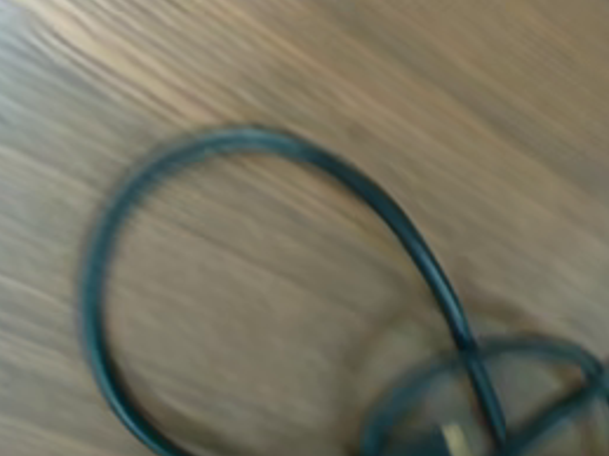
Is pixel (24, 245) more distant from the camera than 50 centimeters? no
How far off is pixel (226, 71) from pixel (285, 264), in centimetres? approximately 5.5 centimeters
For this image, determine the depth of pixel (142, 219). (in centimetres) approximately 20.8 centimeters
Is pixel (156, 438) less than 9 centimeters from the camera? no
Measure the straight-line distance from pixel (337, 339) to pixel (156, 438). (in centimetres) approximately 5.9 centimeters
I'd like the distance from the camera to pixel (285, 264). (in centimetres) approximately 21.8 centimeters
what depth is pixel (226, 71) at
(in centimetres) approximately 20.8 centimeters
